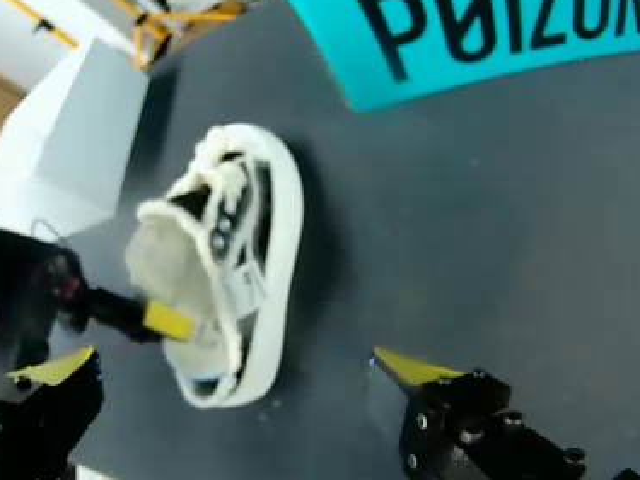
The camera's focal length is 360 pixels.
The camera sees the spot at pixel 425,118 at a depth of 31.1 centimetres.
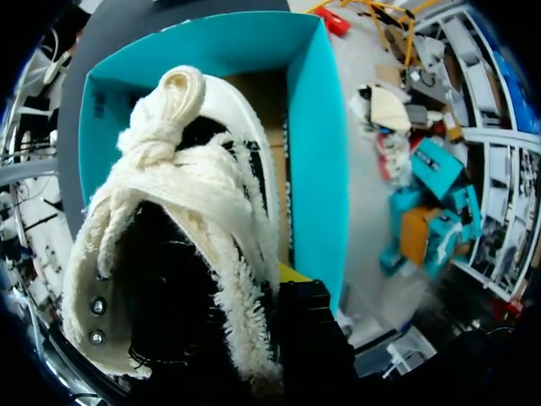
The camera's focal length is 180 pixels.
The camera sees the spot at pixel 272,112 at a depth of 26.5 centimetres.
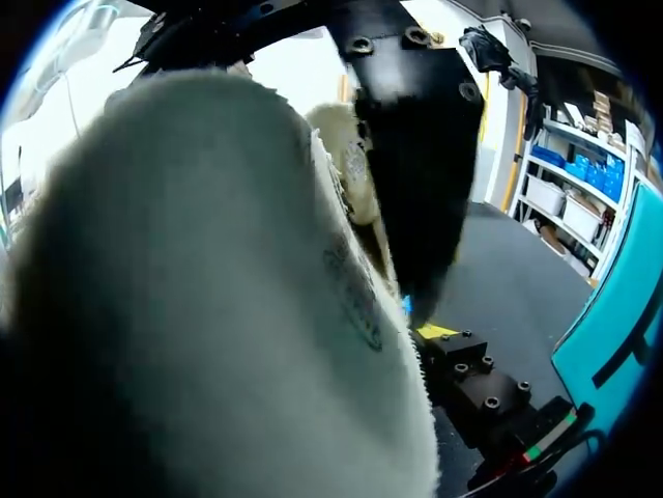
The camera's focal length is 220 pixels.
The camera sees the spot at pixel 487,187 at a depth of 41.3 centimetres.
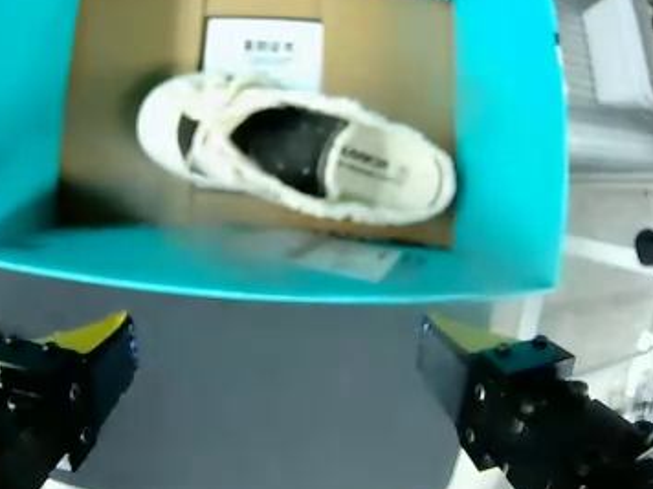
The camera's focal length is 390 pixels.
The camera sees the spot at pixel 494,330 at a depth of 40.0 centimetres.
